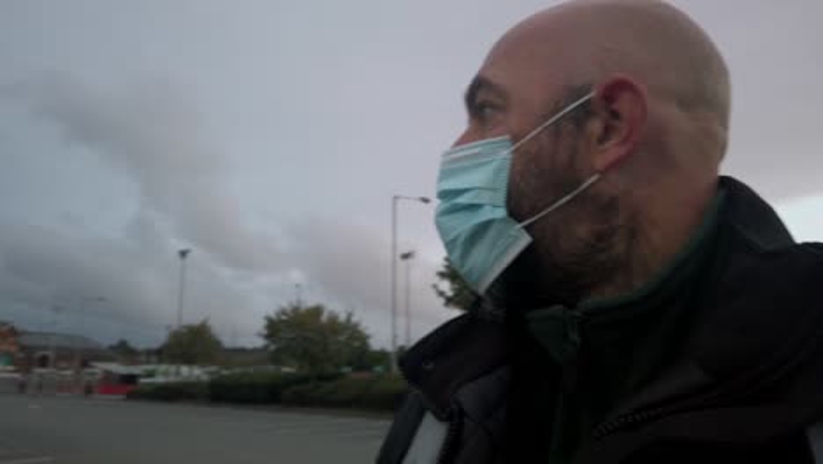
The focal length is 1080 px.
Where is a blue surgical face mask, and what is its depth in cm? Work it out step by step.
Location: (486, 206)
Edges: (463, 276), (589, 94)
Apparent span = √((589 - 463)² + (276 - 94)²) = 221 px
True span ≈ 16.2 cm
Distance from the camera = focal length · true span / apparent span = 1080 · 16.2 / 221 = 79.2 cm
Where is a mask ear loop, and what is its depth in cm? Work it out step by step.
Location: (553, 120)
Edges: (510, 150), (593, 92)
Apparent span = √((593 - 510)² + (150 - 92)²) = 101 px
True span ≈ 7.3 cm
Distance from the camera = focal length · true span / apparent span = 1080 · 7.3 / 101 = 78.1 cm
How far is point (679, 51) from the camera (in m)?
0.778
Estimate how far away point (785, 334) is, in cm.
76.2
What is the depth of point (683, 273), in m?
0.770
